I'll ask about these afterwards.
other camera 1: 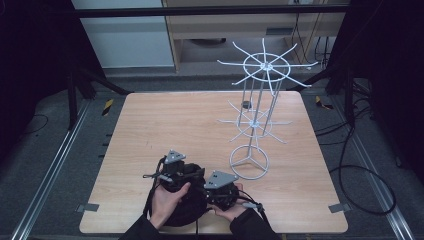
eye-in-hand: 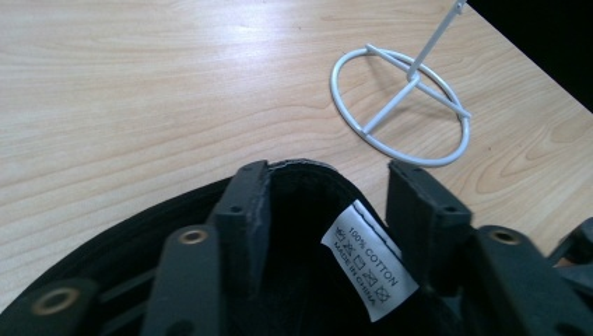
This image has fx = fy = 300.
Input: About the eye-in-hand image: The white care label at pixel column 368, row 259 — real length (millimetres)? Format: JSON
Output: {"answer_mm": 34}
